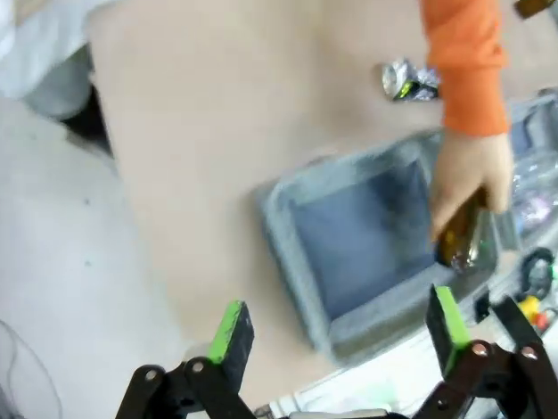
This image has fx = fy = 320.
In this photo, of pixel (x=404, y=13) and pixel (x=27, y=208), the one closer to the camera is pixel (x=404, y=13).
From where the picture was taken, pixel (x=323, y=311) is about 386 millimetres away.
The estimated depth of pixel (x=89, y=303) from the camera is 1071 millimetres.
